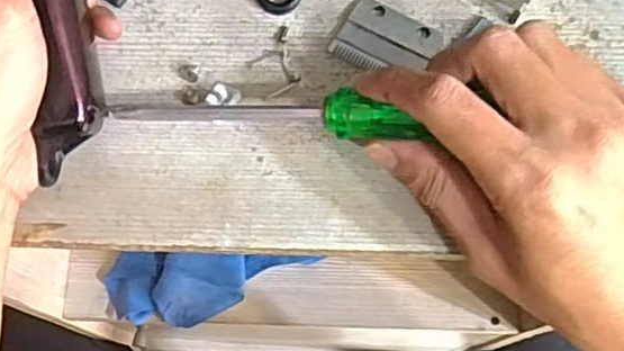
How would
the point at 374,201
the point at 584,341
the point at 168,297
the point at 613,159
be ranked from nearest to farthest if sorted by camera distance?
1. the point at 613,159
2. the point at 584,341
3. the point at 374,201
4. the point at 168,297

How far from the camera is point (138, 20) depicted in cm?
34.4

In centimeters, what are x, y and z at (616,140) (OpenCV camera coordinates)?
(10.7, -1.3, 25.1)

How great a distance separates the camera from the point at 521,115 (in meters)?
0.262

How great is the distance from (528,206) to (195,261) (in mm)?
368

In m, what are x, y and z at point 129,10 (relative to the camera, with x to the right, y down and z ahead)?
(-0.091, -0.083, 0.345)

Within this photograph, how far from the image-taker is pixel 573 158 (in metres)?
0.247

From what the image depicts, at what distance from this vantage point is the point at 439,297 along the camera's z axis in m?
0.573

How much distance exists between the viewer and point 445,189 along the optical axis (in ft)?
0.953

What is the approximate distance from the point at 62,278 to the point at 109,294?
0.132 feet

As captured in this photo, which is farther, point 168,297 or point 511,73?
point 168,297

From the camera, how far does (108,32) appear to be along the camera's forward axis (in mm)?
314

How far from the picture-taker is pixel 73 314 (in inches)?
22.30

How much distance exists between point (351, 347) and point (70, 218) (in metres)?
0.566

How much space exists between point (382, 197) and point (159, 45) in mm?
133

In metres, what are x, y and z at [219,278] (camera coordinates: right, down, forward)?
(-0.075, 0.084, 0.566)

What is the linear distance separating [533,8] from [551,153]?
12.4 centimetres

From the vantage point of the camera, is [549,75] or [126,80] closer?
[549,75]

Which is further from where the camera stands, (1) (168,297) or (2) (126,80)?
(1) (168,297)

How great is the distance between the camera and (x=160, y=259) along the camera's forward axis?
56.6cm

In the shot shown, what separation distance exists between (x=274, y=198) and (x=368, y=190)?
42 mm

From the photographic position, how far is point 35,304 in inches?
20.04

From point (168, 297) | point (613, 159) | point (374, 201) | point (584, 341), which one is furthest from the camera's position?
point (168, 297)
